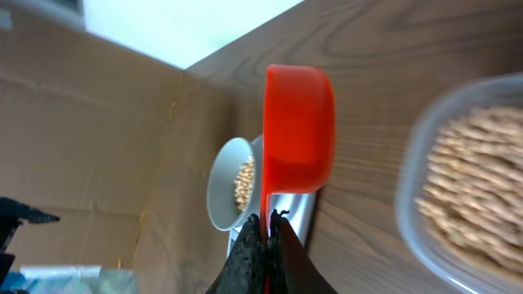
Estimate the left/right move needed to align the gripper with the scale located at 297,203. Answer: 1.7 in to the right
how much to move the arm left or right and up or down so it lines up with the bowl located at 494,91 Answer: 5.1 in to the right; 1.5 in up
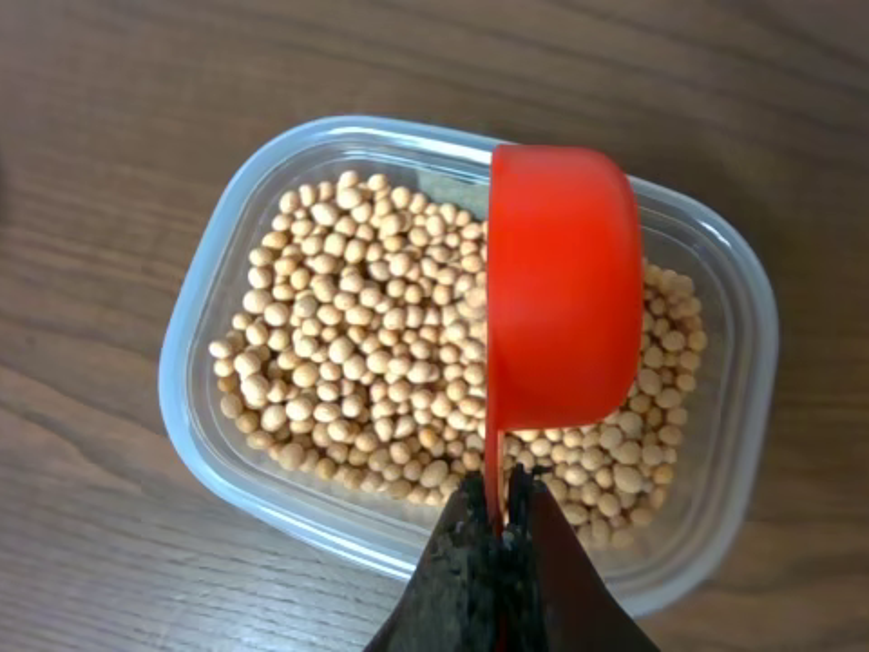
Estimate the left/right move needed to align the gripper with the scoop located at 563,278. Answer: 0.5 in to the right
